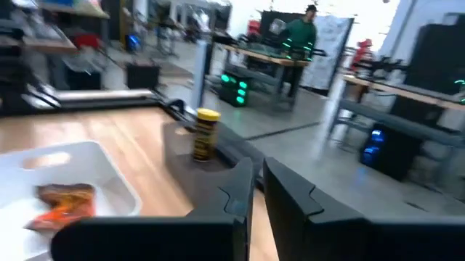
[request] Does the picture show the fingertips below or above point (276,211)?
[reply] Above.
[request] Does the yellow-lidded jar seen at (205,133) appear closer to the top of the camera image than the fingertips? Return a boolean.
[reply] True.
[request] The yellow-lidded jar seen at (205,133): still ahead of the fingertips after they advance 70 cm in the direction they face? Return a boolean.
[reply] False
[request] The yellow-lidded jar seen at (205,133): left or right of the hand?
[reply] Left.
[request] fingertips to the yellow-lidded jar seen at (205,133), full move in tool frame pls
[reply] 6.7 cm to the left; 13.4 cm down; 38.7 cm forward.
